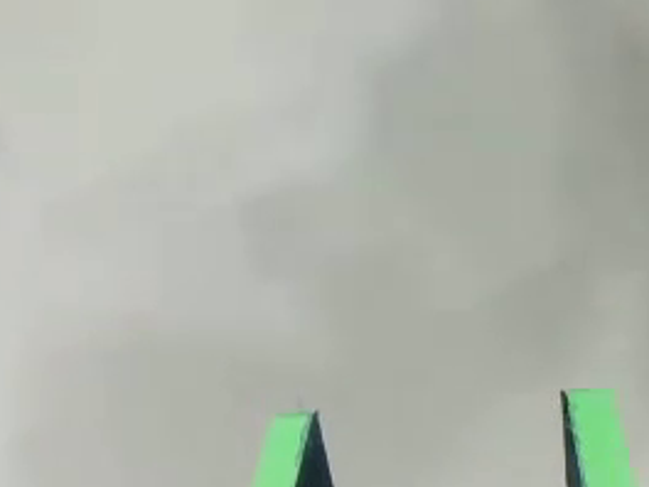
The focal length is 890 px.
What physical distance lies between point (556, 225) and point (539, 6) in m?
0.079

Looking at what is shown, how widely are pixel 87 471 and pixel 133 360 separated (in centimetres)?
5.7

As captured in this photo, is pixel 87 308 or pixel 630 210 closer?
pixel 630 210

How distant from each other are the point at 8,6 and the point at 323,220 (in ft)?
0.465

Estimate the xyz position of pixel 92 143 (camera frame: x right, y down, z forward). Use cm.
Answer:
(-8.6, -3.6, 32.1)

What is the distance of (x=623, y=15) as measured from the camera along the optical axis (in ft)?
0.965

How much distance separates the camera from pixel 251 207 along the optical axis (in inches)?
12.69

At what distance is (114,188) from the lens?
1.064 feet

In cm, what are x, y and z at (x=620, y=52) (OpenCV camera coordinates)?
(10.4, -6.7, 29.8)

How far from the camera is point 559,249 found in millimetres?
318

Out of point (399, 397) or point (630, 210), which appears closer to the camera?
point (630, 210)

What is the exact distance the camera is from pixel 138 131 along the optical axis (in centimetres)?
31.8

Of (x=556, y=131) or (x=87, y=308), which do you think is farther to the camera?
(x=87, y=308)

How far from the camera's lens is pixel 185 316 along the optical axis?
1.100ft

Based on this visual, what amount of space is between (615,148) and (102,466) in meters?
0.239

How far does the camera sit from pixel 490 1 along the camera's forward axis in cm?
29.7

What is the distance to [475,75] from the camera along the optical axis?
304 mm

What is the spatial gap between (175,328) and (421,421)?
101 mm

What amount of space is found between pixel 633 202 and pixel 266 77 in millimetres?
140

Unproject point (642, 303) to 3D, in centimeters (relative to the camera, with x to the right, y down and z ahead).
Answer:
(11.9, 2.3, 32.1)

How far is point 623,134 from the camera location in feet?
1.001
